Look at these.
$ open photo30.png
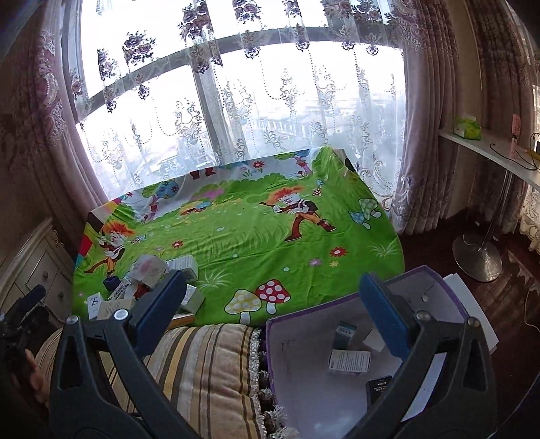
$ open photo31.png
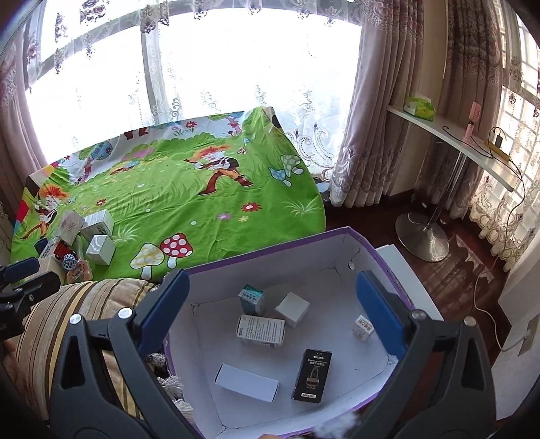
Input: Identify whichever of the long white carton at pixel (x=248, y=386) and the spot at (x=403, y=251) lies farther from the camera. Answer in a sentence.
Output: That would be the spot at (x=403, y=251).
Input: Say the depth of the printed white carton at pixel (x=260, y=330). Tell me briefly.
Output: Somewhere near 267 millimetres.
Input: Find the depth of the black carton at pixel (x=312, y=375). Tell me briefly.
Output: Somewhere near 213 millimetres.
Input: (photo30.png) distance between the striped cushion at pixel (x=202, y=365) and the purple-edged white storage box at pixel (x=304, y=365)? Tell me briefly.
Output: Roughly 204 millimetres in a straight line.
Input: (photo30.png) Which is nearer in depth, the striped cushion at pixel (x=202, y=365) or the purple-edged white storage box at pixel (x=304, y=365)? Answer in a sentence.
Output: The striped cushion is closer to the camera.
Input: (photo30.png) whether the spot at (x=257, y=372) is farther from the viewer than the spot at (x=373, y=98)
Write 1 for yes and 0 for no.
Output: 0
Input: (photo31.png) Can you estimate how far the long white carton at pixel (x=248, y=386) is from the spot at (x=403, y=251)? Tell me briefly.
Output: Just about 1144 millimetres.
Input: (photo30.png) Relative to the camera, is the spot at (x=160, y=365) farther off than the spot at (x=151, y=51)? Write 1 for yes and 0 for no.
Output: 0
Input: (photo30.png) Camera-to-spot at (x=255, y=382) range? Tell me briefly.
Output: About 183 millimetres.
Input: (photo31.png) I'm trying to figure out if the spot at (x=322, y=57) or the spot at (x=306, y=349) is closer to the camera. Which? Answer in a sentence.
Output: The closer one is the spot at (x=306, y=349).
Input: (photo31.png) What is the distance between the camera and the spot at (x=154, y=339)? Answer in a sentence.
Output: It's roughly 64 millimetres from the lens.
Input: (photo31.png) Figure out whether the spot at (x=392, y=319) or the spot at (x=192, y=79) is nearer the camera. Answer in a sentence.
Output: That would be the spot at (x=392, y=319).
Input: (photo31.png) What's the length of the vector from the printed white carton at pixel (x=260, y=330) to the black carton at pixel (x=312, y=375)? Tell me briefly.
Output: Around 103 millimetres, point to point.
